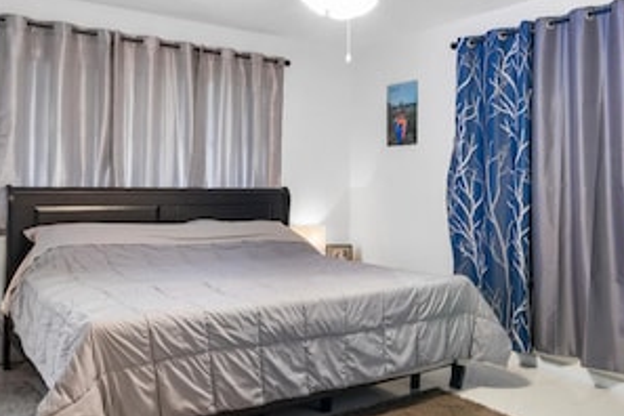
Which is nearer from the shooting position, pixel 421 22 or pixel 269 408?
pixel 269 408

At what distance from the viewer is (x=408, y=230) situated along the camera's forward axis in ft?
16.5

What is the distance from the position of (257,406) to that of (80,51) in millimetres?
2806

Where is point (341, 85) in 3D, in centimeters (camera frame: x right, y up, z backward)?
(28, 109, -563)

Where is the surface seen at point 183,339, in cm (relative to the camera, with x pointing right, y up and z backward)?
(-49, -52, -270)

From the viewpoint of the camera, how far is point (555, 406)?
3.31 m

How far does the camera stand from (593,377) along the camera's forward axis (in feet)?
11.8

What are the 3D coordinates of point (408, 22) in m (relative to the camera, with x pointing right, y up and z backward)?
(0.72, 1.38, -4.59)

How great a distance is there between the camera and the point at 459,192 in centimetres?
436

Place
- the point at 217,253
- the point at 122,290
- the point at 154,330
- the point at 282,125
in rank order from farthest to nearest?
the point at 282,125 > the point at 217,253 > the point at 122,290 > the point at 154,330

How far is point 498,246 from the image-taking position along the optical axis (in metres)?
4.08

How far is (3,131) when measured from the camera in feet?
14.2

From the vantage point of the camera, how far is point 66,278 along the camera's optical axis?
361cm

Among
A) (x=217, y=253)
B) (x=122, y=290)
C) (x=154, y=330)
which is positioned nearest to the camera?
(x=154, y=330)

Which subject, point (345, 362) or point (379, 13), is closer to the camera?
point (345, 362)

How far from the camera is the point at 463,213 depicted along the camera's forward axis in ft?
14.2

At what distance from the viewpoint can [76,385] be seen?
2491mm

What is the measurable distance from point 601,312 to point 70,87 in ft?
11.9

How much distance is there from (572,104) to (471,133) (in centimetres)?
81

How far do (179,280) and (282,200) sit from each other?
1.75 metres

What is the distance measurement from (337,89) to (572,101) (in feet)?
8.06

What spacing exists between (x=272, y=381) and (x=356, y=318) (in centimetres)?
49
